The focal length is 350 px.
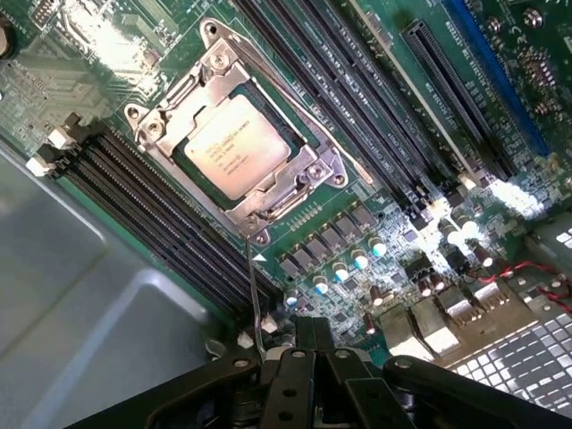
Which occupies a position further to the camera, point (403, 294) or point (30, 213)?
point (403, 294)

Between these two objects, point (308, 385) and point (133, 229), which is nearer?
point (308, 385)

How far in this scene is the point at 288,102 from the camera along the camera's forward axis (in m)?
0.170

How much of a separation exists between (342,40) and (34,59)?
14.7 centimetres

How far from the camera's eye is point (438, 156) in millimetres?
178

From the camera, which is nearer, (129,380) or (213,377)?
(213,377)

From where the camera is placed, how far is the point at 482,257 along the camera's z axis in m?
0.196

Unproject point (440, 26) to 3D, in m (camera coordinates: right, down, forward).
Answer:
(0.069, -0.086, 0.156)

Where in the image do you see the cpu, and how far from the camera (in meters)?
[237,147], 0.175 meters

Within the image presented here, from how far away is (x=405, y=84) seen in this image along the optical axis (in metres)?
0.164

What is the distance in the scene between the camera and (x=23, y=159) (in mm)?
187

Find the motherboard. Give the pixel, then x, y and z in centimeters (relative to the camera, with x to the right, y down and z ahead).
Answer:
[358,219], at (4.0, 0.0, 19.1)

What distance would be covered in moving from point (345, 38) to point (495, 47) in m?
0.063

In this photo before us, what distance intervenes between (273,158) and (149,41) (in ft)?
0.259

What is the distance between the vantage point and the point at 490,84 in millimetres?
166

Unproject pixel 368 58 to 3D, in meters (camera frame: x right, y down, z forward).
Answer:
(0.038, -0.073, 0.159)

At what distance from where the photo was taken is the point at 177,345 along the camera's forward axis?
0.199 metres

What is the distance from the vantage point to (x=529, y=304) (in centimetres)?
18.8

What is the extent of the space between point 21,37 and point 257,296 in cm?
18.0
